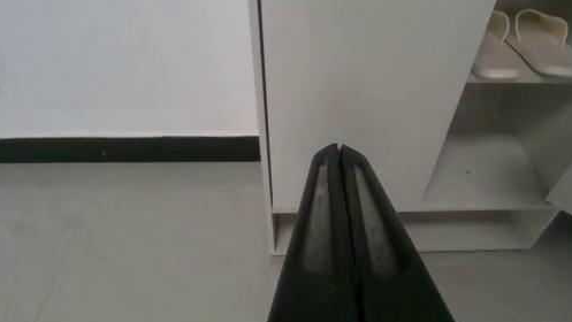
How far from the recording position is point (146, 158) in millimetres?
798

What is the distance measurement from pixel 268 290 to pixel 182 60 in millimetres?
409

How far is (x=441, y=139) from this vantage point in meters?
0.463

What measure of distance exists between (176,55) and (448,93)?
0.448 m

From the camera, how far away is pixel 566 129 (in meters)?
0.543

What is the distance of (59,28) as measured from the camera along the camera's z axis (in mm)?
632

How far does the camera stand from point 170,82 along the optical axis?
2.271 feet

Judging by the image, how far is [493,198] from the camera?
1.898 ft

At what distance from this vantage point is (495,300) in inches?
22.90

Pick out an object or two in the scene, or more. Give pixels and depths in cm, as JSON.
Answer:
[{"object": "floor", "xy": [114, 273], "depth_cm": 63.6}]

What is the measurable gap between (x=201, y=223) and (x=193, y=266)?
0.281 feet

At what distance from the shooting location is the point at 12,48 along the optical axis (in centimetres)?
65.8

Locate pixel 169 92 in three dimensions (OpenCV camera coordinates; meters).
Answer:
(-0.209, -0.124, 0.705)

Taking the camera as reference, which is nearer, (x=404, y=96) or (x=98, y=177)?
(x=404, y=96)

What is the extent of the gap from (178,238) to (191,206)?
0.071 metres

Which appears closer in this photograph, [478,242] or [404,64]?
[404,64]

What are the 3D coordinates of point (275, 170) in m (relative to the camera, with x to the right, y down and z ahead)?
(-0.012, 0.012, 0.481)

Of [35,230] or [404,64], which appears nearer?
[404,64]
